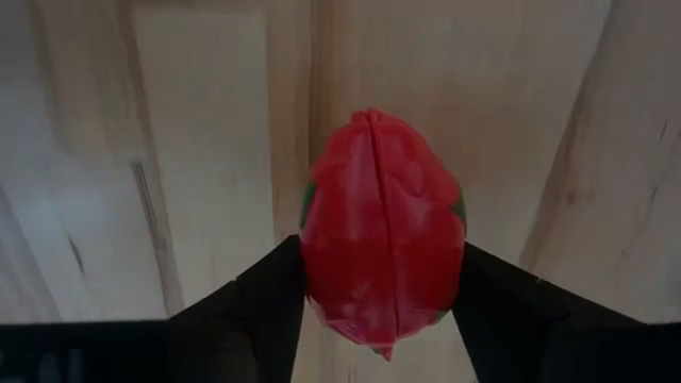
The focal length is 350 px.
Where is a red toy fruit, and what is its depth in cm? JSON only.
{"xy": [384, 219], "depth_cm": 7.7}
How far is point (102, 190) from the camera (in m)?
0.133
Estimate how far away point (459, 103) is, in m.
0.104
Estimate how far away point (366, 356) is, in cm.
15.9
